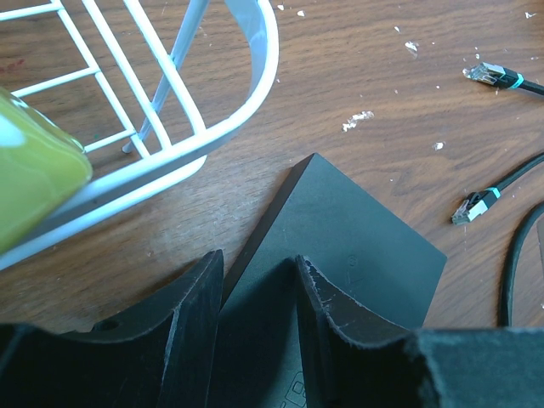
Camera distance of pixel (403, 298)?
Pixel (403, 298) sits about 0.170 metres away.

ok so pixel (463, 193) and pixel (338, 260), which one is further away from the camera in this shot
pixel (463, 193)

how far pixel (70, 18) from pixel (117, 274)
It's about 0.123 metres.

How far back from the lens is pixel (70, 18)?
0.156 metres, roughly.

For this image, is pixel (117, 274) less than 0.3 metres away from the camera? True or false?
True.

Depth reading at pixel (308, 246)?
Somewhere near 0.155 metres.

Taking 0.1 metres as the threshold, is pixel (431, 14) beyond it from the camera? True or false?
True.

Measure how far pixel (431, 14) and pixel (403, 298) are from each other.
0.219 metres

